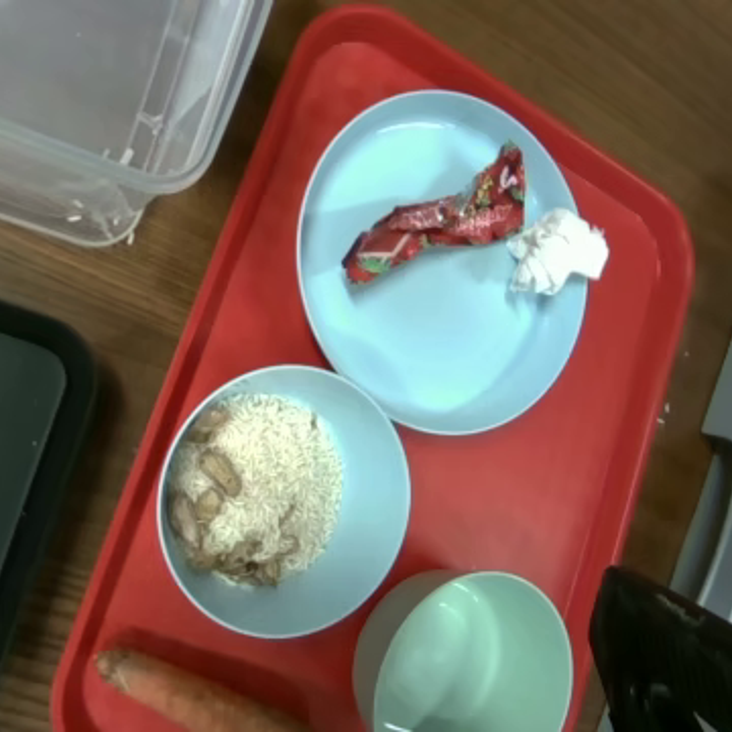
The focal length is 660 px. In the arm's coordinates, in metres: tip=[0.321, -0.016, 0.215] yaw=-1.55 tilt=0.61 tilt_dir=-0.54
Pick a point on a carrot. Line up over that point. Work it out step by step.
Carrot: pixel (192, 702)
Spot straight below the gripper: (105, 460)
Gap right in the picture: about 0.039 m
Gap up in the picture: about -0.109 m
Picture right, in the arm's axes = (cos(yaw), sin(yaw)) = (cos(-1.55), sin(-1.55)) = (0.021, -1.000)
Picture up, in the arm's axes = (-sin(yaw), cos(yaw)) = (1.000, 0.021)
Move = gap right * picture right + gap up * picture up = 0.039 * (0.021, -1.000) + (-0.109) * (1.000, 0.021) = (-0.108, -0.041) m
Target = tip + move = (0.321, -0.016) + (-0.108, -0.041) = (0.213, -0.057) m
Length of the move = sqrt((-0.108)^2 + (-0.041)^2) = 0.116 m
Lined up before moving (within 0.02 m)? 0.116 >= 0.02, so no
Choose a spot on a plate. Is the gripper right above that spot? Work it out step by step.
Plate: pixel (454, 346)
Spot straight below the gripper: (105, 460)
Gap right in the picture: about 0.190 m
Gap up in the picture: about 0.060 m
Picture right, in the arm's axes = (cos(yaw), sin(yaw)) = (cos(-1.55), sin(-1.55)) = (0.021, -1.000)
Picture up, in the arm's axes = (-sin(yaw), cos(yaw)) = (1.000, 0.021)
Move = gap right * picture right + gap up * picture up = 0.190 * (0.021, -1.000) + 0.060 * (1.000, 0.021) = (0.064, -0.189) m
Target = tip + move = (0.321, -0.016) + (0.064, -0.189) = (0.385, -0.205) m
Length of the move = sqrt(0.064^2 + (-0.189)^2) = 0.200 m
Lined up (within 0.02 m)? 0.200 >= 0.02, so no
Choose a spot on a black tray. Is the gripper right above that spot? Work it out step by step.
Black tray: pixel (3, 399)
Spot straight below the gripper: (105, 460)
Gap right in the picture: about -0.044 m
Gap up in the picture: about 0.027 m
Picture right, in the arm's axes = (cos(yaw), sin(yaw)) = (cos(-1.55), sin(-1.55)) = (0.021, -1.000)
Picture up, in the arm's axes = (-sin(yaw), cos(yaw)) = (1.000, 0.021)
Move = gap right * picture right + gap up * picture up = -0.044 * (0.021, -1.000) + 0.027 * (1.000, 0.021) = (0.026, 0.045) m
Target = tip + move = (0.321, -0.016) + (0.026, 0.045) = (0.347, 0.029) m
Length of the move = sqrt(0.026^2 + 0.045^2) = 0.052 m
Lined up (within 0.02 m)? 0.052 >= 0.02, so no
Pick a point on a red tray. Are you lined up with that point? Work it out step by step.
Red tray: pixel (527, 486)
Spot straight below the gripper: (105, 460)
Gap right in the picture: about 0.247 m
Gap up in the picture: about -0.022 m
Picture right, in the arm's axes = (cos(yaw), sin(yaw)) = (cos(-1.55), sin(-1.55)) = (0.021, -1.000)
Picture up, in the arm's axes = (-sin(yaw), cos(yaw)) = (1.000, 0.021)
Move = gap right * picture right + gap up * picture up = 0.247 * (0.021, -1.000) + (-0.022) * (1.000, 0.021) = (-0.017, -0.247) m
Target = tip + move = (0.321, -0.016) + (-0.017, -0.247) = (0.304, -0.263) m
Length of the move = sqrt((-0.017)^2 + (-0.247)^2) = 0.248 m
Lined up (within 0.02 m)? 0.248 >= 0.02, so no
